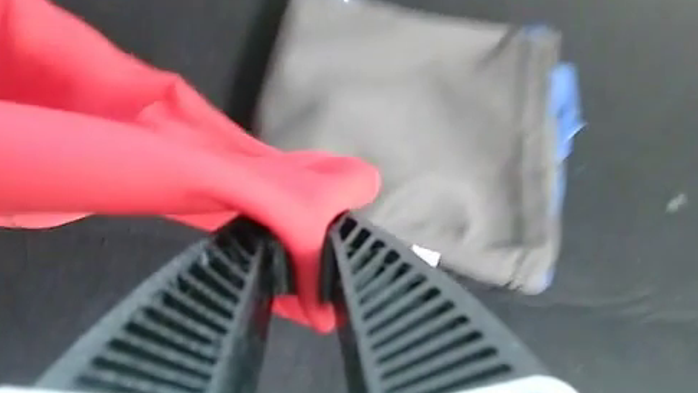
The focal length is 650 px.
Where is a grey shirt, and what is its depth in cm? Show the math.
Location: (410, 140)
Opposite edges: (260, 97), (564, 166)
Span in the image = √((564 − 260)² + (166 − 97)²) = 312 px
Actual span ≈ 18.3 cm
Depth = focal length × actual span / span in the image = 650 × 18.3 / 312 = 38.1 cm
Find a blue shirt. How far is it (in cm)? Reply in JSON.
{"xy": [566, 102], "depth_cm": 42.6}
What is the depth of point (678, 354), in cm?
39.9
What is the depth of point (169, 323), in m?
0.093
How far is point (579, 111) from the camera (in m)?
0.448
